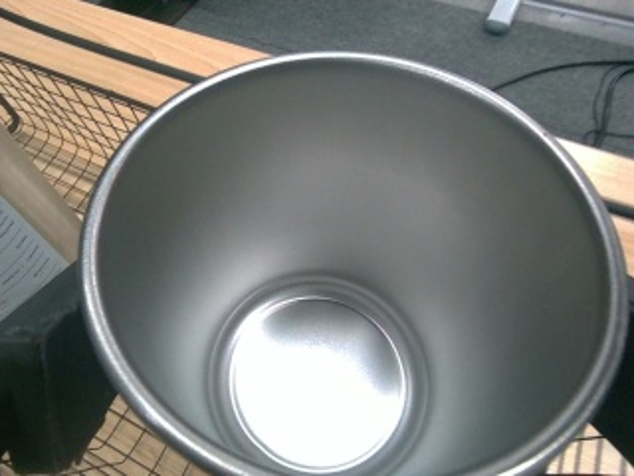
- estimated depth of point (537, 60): 50.9 inches.
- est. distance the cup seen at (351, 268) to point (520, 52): 56.8 inches.
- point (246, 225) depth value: 4.0 inches.
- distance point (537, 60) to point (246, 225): 57.4 inches.
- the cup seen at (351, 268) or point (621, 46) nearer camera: The cup seen at (351, 268).
